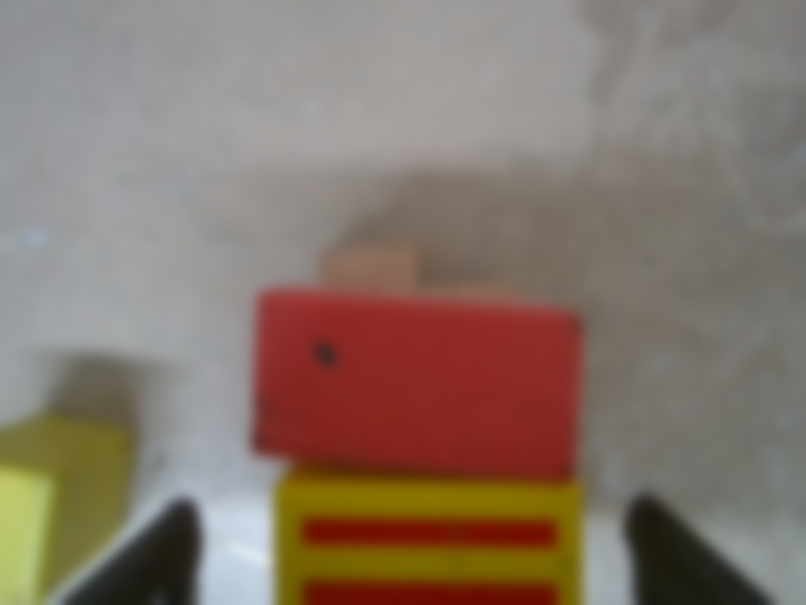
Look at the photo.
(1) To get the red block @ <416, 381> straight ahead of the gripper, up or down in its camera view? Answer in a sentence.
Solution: For pointing at the red block @ <416, 381>, the required shift in the wrist image is up.
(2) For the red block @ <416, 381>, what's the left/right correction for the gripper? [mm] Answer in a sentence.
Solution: The TCP must translate sideways to align with the red block @ <416, 381>, by 2 mm right.
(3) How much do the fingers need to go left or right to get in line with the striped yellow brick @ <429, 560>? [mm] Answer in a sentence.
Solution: The lateral move that lines the hand up with the striped yellow brick @ <429, 560> is 5 mm right.
